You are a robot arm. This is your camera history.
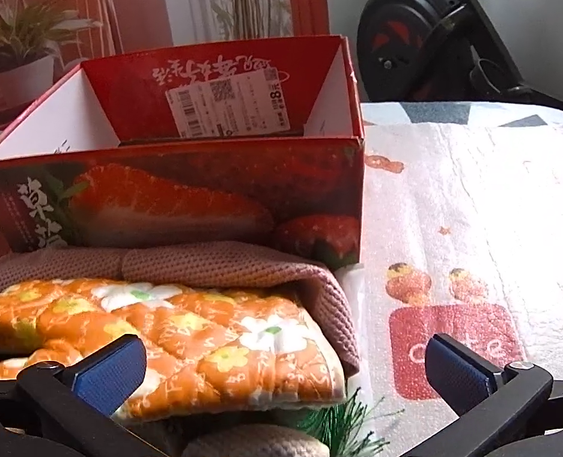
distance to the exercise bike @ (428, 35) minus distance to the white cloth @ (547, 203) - 0.655 m
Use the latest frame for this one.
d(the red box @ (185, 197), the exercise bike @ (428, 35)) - 1.004 m
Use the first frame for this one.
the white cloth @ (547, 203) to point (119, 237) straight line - 0.404 m
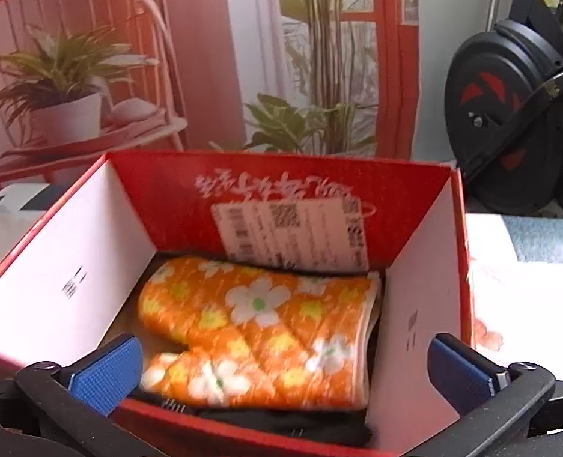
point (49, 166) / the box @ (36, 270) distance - 0.596 m
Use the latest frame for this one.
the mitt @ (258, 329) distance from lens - 0.347 m
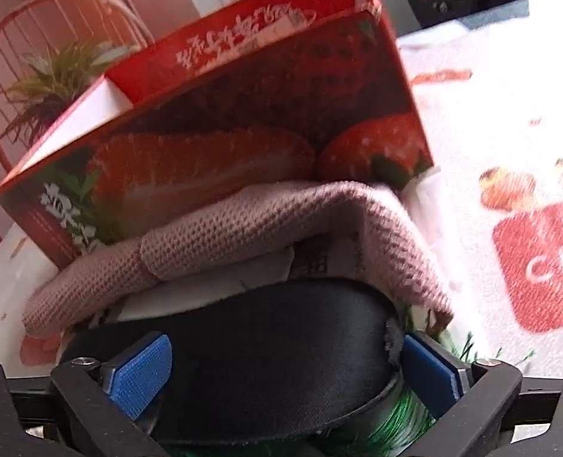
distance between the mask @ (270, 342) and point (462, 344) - 0.087 m
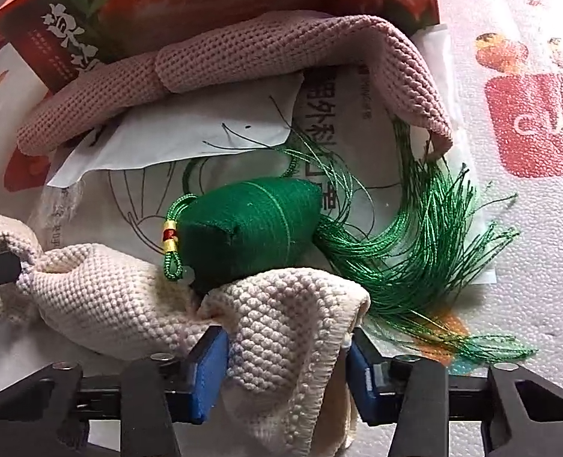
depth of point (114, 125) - 0.276 m
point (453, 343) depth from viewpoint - 0.175 m
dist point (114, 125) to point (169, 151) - 0.070 m
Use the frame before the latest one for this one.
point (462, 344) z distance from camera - 0.174 m
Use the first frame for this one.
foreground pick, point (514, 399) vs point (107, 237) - Point (514, 399)
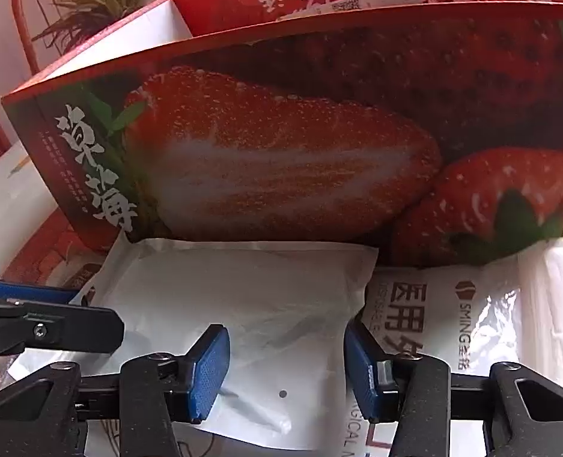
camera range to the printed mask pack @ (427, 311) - 0.173 m
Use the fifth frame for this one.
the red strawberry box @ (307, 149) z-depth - 0.192 m
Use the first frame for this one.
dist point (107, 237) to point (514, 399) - 0.317 m
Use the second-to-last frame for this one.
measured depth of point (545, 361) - 0.157 m
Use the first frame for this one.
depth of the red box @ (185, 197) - 0.302 m
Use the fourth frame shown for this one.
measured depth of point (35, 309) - 0.258 m
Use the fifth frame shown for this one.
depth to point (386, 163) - 0.184 m
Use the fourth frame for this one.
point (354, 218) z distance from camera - 0.211 m
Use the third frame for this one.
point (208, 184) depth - 0.269 m
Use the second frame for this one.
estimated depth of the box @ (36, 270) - 0.308 m
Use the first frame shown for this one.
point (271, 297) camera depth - 0.266 m
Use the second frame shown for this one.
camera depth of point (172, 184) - 0.394 m
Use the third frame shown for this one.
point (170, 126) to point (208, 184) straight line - 0.044 m
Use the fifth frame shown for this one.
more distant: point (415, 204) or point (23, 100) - Point (23, 100)
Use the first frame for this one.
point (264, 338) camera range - 0.209 m
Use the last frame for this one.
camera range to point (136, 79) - 0.194 m
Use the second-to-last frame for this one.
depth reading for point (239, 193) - 0.174 m
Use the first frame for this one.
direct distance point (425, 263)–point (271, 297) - 0.157 m
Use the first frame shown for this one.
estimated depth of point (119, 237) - 0.331 m
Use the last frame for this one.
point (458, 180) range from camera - 0.178 m
